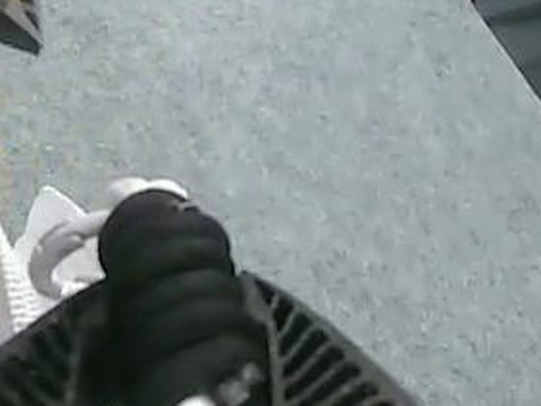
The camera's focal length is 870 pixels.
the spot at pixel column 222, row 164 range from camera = 0.447 m
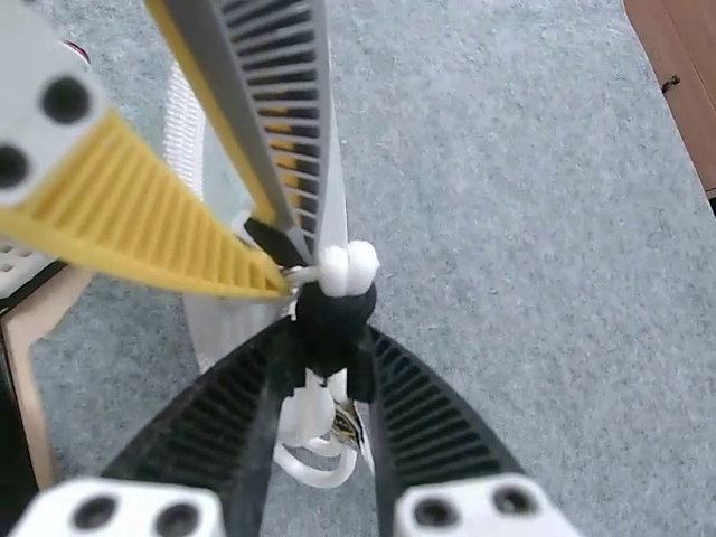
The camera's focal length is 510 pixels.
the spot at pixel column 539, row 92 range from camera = 0.419 m
